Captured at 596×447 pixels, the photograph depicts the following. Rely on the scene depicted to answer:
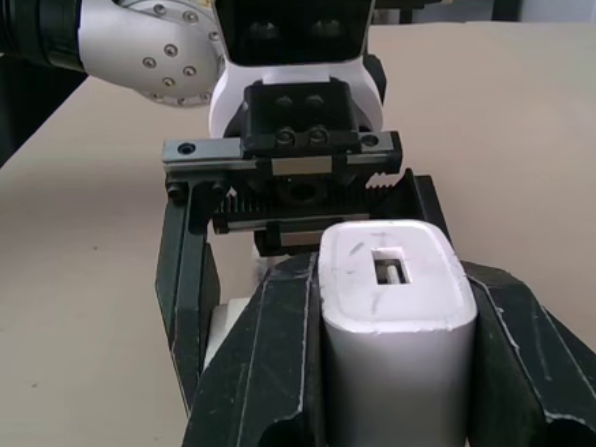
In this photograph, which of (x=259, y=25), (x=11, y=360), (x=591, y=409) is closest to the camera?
(x=591, y=409)

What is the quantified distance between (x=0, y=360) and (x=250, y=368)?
0.18 meters

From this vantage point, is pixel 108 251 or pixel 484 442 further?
pixel 108 251

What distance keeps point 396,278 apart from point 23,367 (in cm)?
17.2

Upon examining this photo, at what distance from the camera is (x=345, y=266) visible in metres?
0.09

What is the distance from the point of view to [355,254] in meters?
0.09

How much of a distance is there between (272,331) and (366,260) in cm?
2.3

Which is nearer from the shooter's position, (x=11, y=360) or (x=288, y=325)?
(x=288, y=325)

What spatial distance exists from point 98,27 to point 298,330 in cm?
20.9

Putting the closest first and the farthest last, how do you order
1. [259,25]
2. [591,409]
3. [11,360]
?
1. [591,409]
2. [259,25]
3. [11,360]

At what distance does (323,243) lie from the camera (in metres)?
0.09

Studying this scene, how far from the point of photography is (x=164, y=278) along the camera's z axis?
0.15 meters

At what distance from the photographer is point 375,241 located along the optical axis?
9.2cm

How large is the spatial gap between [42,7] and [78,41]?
0.70 inches

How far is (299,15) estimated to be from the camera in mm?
140

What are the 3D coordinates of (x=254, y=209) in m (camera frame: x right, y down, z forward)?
(-0.014, -0.005, 0.182)

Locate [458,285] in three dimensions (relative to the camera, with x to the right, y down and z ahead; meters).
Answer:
(0.024, 0.009, 0.078)

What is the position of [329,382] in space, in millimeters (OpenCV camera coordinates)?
(5, 22, 76)

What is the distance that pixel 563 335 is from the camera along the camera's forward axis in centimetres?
6.6

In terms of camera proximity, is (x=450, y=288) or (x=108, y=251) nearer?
(x=450, y=288)

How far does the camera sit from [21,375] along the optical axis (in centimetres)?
20.1

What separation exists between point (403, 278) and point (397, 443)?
0.97 inches

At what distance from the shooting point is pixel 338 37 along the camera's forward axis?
150 millimetres
